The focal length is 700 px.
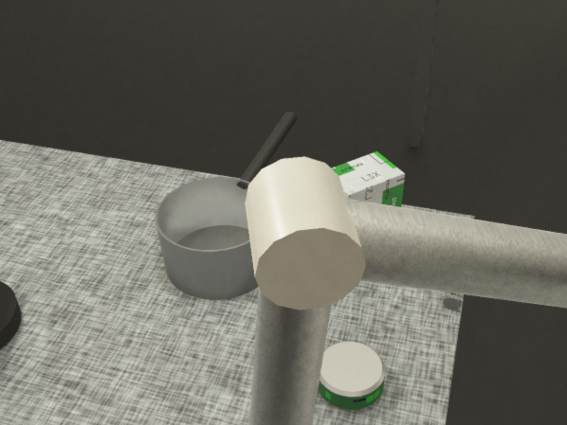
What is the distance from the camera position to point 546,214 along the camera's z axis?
219.1cm

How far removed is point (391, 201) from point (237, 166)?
149.1 centimetres

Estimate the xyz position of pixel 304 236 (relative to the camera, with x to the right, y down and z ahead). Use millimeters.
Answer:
(12, 13, 379)

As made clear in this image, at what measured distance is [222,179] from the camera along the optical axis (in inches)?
42.02

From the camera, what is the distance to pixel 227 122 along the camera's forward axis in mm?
2660

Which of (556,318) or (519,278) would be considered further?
(556,318)

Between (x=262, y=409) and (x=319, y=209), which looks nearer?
(x=319, y=209)

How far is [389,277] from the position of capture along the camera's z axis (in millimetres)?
423

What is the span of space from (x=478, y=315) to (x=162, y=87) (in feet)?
5.381

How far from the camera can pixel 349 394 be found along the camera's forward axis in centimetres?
82.7

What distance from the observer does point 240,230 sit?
43.71 inches

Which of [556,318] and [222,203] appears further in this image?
[556,318]

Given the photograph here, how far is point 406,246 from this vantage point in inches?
16.31

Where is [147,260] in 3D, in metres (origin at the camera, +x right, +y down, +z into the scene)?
(-0.207, 0.074, 1.066)

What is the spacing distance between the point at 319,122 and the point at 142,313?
5.787 ft

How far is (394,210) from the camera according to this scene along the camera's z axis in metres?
0.425

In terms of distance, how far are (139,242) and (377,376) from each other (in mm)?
450
